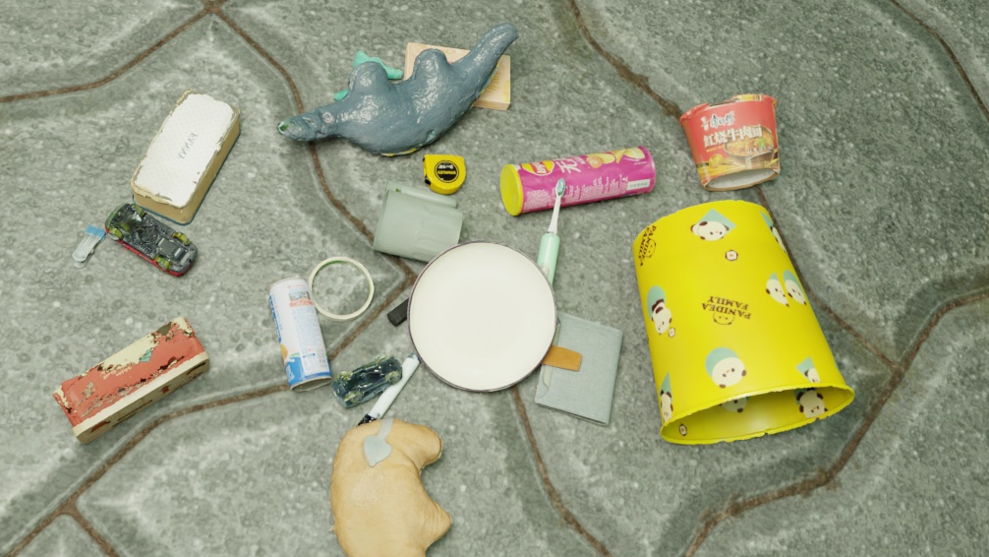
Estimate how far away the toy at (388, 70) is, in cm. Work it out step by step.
Edge pixels: (362, 49), (336, 100)
True size ≈ 8.2 cm
Size in pixels = √((362 - 336)² + (100 - 49)²) = 57 px
Focal length ≈ 900 px
Distance = focal length · true size / size in pixels = 900 · 8.2 / 57 = 129.5 cm
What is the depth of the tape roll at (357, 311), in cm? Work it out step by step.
Edge pixels: (308, 288), (375, 288)
True size ≈ 8.8 cm
Size in pixels = 375 - 308 = 67 px
Distance = focal length · true size / size in pixels = 900 · 8.8 / 67 = 118.2 cm
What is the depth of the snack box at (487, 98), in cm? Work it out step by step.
Edge pixels: (403, 68), (511, 84)
True size ≈ 16.1 cm
Size in pixels = √((511 - 403)² + (84 - 68)²) = 109 px
Distance = focal length · true size / size in pixels = 900 · 16.1 / 109 = 132.9 cm
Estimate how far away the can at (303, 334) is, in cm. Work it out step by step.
Edge pixels: (285, 279), (312, 387)
True size ≈ 13.9 cm
Size in pixels = √((312 - 285)² + (387 - 279)²) = 111 px
Distance = focal length · true size / size in pixels = 900 · 13.9 / 111 = 112.7 cm
